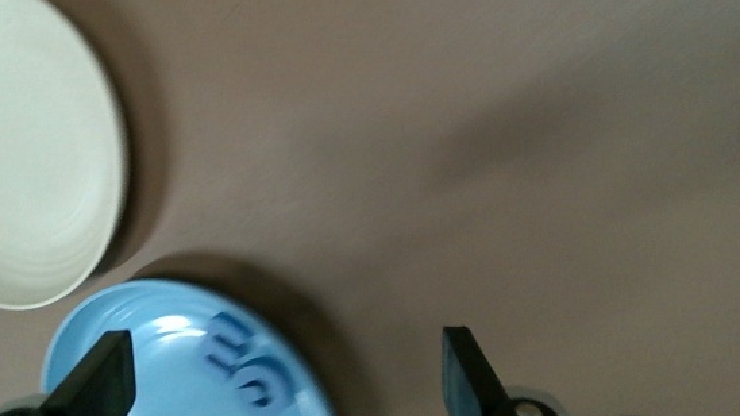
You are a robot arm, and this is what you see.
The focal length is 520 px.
Input: What lateral correction lines the TCP up with the blue plate at (227, 399)?
Output: That's 43 millimeters left.
Input: Estimate the sideways and vertical offset of the cream plate at (7, 150) from the gripper's line of sight.
Output: The move is 186 millimeters left and 37 millimeters up.
Input: in my own camera frame should I move up or down so I'm pointing straight at the blue plate at (227, 399)
Output: Move the hand down.
Input: Forward distance along the gripper's pointing direction, fingertips to the blue plate at (227, 399)?
Output: Something like 118 millimeters.
Input: how far forward along the approach axis is the cream plate at (7, 150) relative to the finger tips
Output: About 168 millimeters, forward only.
